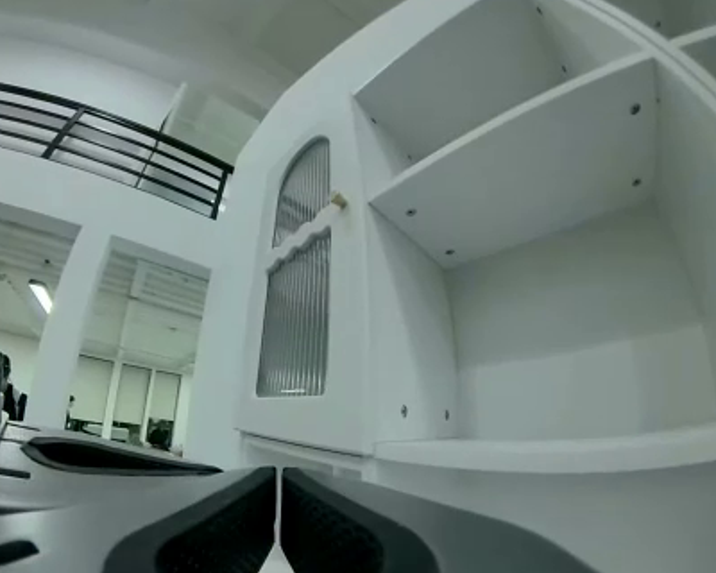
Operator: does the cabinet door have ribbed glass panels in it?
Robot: Yes, the cabinet door has ribbed glass panels.
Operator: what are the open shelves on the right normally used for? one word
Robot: Storage
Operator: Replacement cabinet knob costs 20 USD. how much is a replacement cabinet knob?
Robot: A replacement cabinet knob costs 20 USD.
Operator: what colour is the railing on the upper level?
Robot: The railing is black.
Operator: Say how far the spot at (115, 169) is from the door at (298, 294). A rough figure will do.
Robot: 2513 millimeters
